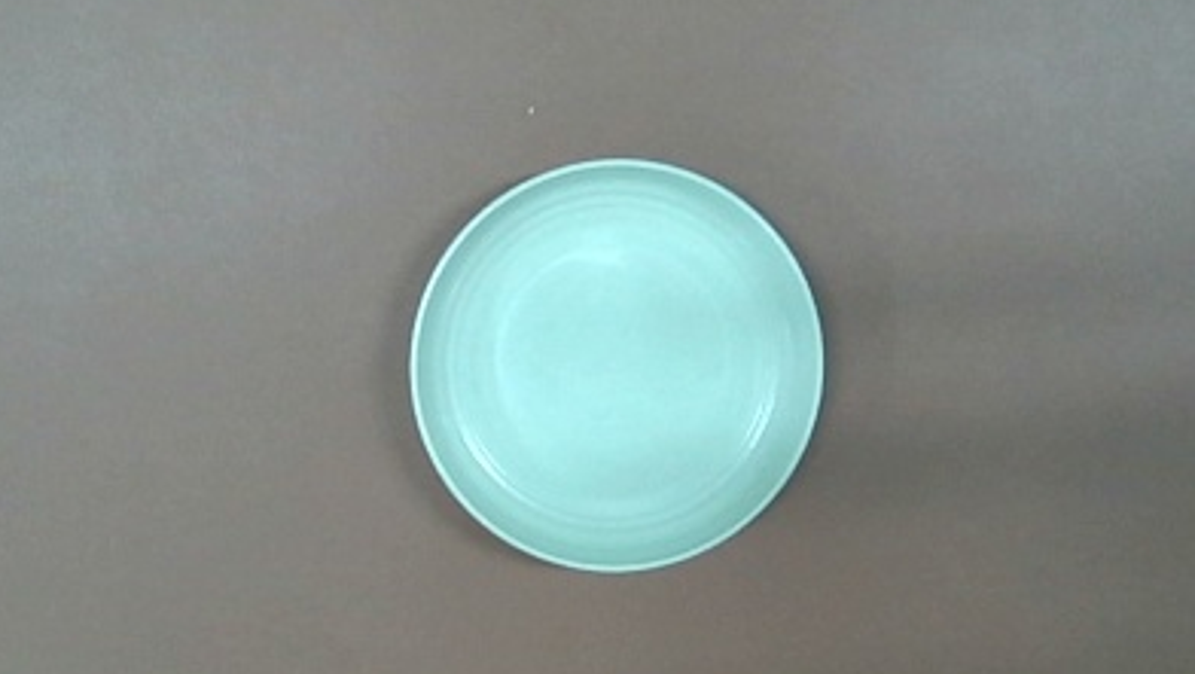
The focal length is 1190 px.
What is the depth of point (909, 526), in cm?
54.3
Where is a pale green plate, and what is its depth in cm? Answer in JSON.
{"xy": [617, 346], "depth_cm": 53.3}
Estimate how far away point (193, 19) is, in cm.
51.0
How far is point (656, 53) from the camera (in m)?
0.51
